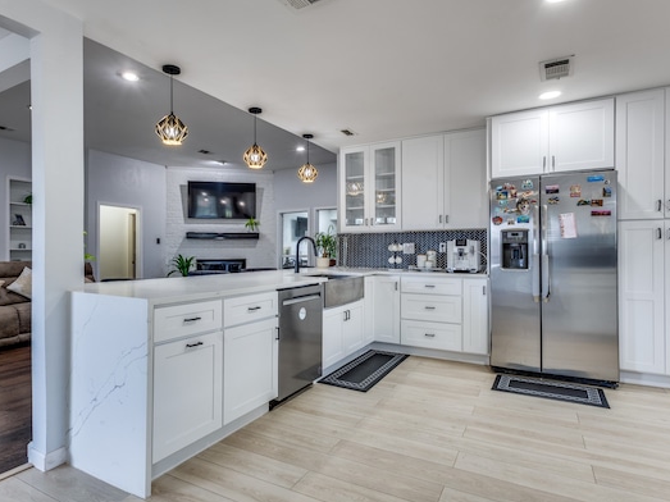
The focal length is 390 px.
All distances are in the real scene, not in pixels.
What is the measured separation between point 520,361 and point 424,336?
2.96ft

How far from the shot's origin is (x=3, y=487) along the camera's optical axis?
70.0 inches

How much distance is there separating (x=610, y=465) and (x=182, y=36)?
348cm

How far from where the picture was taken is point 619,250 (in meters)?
3.41

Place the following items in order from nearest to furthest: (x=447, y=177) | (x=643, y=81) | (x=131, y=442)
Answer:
1. (x=131, y=442)
2. (x=643, y=81)
3. (x=447, y=177)

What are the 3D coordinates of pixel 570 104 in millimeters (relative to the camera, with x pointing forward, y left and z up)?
(3552, -2089, 1306)

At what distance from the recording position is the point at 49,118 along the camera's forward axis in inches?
78.6

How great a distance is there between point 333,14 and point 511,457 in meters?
2.68

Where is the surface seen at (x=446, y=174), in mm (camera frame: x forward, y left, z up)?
(4364, -1229, 847)

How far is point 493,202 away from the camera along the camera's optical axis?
3.67m

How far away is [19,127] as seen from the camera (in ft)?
16.9

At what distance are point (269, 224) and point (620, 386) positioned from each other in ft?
20.9

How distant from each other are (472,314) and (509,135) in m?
1.76

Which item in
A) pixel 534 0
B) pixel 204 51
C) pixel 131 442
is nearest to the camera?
pixel 131 442

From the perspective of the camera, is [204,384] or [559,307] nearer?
[204,384]

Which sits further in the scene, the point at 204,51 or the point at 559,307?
the point at 559,307

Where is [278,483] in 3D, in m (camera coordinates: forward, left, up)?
(1.88, 0.28, -1.14)

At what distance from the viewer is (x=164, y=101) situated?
13.9ft

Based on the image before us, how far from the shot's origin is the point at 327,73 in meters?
2.97

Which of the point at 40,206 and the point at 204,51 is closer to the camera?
the point at 40,206

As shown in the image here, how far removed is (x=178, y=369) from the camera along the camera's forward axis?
192cm

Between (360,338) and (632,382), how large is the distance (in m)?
2.35

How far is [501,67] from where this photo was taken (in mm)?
2893
